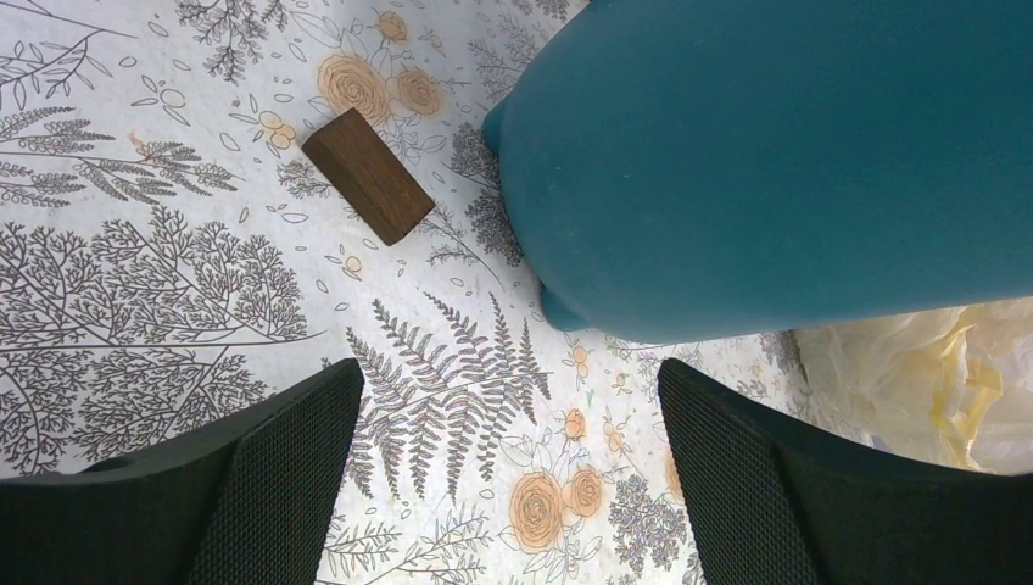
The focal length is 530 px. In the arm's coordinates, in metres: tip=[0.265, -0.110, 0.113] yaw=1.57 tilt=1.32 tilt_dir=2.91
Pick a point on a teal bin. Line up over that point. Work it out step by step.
Teal bin: at (765, 152)
Where the gripper would land: (347, 406)
Error right in the picture ≈ 0.074 m
Error up in the picture ≈ 0.080 m
Picture right, in the arm's axes = (cos(yaw), sin(yaw)) = (cos(1.57), sin(1.57)) = (0.001, 1.000)
Picture up, in the arm's axes = (-sin(yaw), cos(yaw)) = (-1.000, 0.001)
Move = error right × picture right + error up × picture up = 0.074 × (0.001, 1.000) + 0.080 × (-1.000, 0.001) = (-0.080, 0.074) m
New position = tip + move = (0.265, -0.110) + (-0.080, 0.074) = (0.185, -0.036) m
Length of the move = √((-0.080)² + 0.074²) = 0.109 m
Already lined up (within 0.02 m)? 0.109 ≥ 0.02, so no
